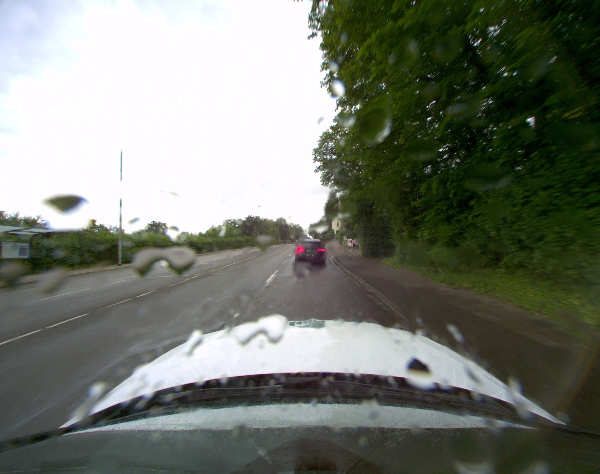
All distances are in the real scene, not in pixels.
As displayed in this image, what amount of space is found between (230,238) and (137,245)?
23.2m

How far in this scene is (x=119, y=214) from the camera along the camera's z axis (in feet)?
59.5

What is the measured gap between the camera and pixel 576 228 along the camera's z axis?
10.3 feet

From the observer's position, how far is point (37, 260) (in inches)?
559

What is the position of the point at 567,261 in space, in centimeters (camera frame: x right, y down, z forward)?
(384, 37, 328)

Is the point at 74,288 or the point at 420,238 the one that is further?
the point at 74,288

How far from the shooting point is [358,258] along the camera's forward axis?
1452 centimetres

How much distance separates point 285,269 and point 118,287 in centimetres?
671

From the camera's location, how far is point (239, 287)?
731 cm

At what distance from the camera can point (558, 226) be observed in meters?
3.35

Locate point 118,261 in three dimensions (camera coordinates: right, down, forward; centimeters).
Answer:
(-1677, 228, 2028)

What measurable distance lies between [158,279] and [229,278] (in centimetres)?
324

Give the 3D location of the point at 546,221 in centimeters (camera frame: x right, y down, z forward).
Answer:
(385, -22, 356)

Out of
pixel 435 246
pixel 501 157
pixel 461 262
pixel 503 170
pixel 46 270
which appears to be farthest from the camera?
pixel 46 270

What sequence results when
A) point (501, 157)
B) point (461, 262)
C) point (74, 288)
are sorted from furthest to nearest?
point (74, 288) > point (461, 262) > point (501, 157)

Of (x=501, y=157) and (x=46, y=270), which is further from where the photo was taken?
(x=46, y=270)

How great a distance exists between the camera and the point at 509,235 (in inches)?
171

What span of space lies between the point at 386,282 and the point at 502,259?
9.35ft

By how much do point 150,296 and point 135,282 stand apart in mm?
3766

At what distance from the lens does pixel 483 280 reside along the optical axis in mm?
4966

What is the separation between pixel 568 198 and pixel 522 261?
1275mm

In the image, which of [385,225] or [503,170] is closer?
[503,170]

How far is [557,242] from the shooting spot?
3393 mm
